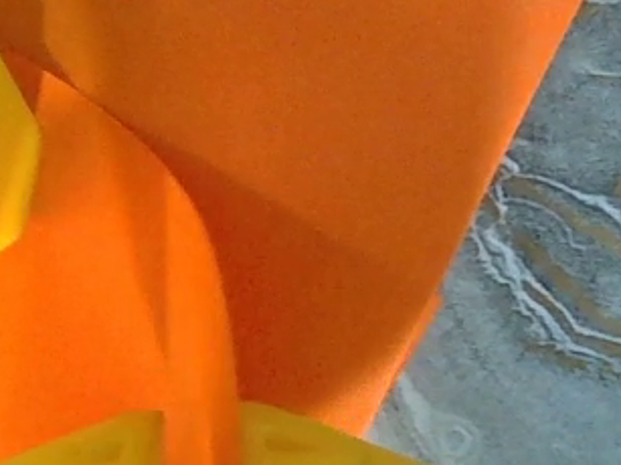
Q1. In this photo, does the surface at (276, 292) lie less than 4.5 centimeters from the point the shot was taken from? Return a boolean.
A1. False

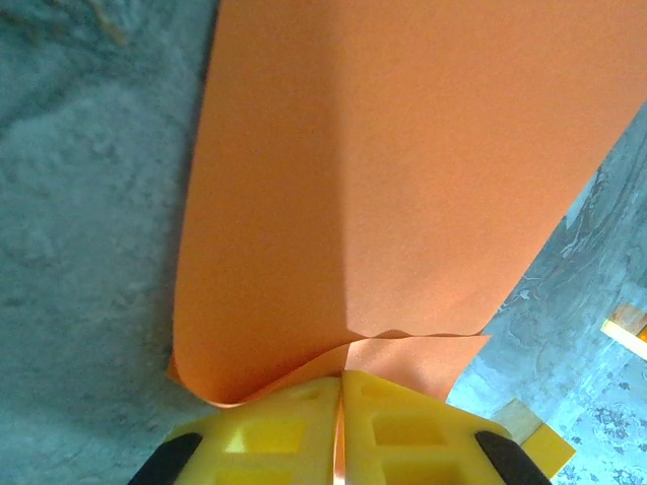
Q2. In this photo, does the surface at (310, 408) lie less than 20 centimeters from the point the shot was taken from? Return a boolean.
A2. True

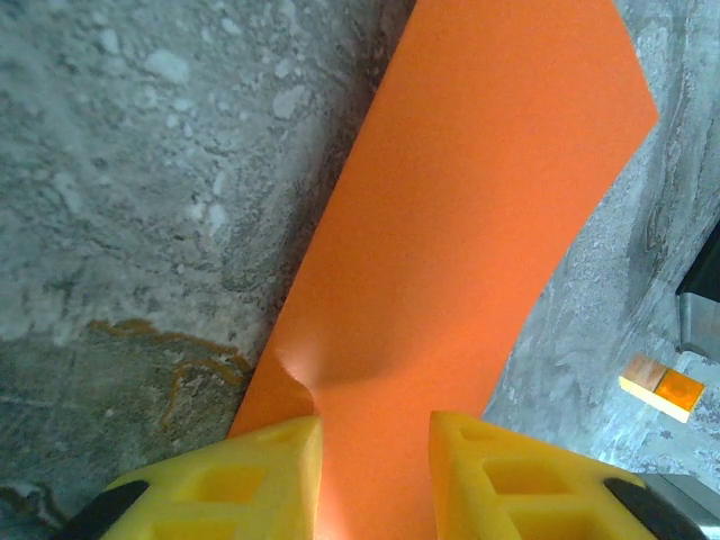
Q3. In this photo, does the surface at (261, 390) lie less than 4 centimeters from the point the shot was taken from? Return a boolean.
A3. False

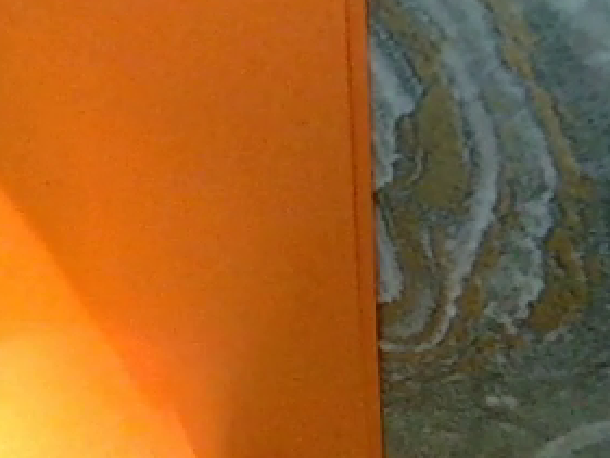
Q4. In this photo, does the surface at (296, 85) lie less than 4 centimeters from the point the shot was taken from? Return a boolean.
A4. False

